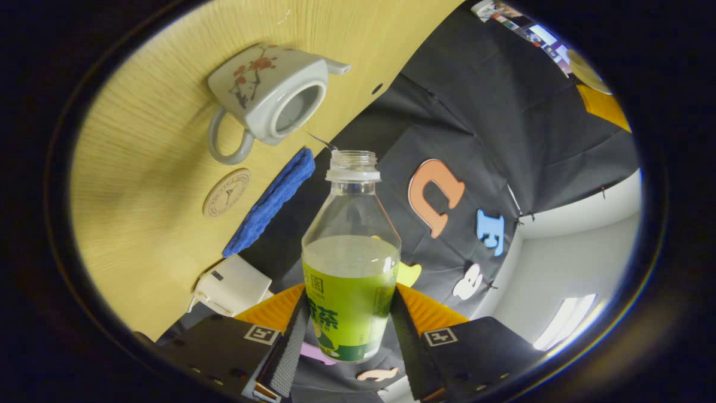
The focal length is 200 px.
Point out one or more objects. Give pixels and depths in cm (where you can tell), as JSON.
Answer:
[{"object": "wooden table", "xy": [149, 160]}, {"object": "green-labelled water bottle", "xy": [351, 220]}, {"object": "round coaster", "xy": [227, 193]}, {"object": "white flowered teapot", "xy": [269, 94], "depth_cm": 6.9}]

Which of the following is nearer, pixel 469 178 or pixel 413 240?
pixel 413 240

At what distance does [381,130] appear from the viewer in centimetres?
76.0

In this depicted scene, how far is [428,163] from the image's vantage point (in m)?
0.829

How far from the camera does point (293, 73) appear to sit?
0.070 metres

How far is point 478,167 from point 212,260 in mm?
1287

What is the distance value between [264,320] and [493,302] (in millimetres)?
1670

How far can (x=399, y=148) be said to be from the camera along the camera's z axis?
78.0 cm

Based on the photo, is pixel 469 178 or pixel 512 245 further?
pixel 512 245

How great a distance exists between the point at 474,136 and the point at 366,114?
0.692m

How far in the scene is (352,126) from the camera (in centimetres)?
72.0

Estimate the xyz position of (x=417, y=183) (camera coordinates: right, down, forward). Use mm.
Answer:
(258, -88, 803)

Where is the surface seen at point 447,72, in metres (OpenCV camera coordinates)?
(0.420, -0.680, 0.624)

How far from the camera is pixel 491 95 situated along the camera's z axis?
583 mm

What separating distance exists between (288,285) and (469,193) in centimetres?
98.7

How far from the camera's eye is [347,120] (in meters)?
0.600

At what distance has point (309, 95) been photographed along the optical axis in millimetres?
108

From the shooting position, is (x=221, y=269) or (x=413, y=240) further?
(x=413, y=240)
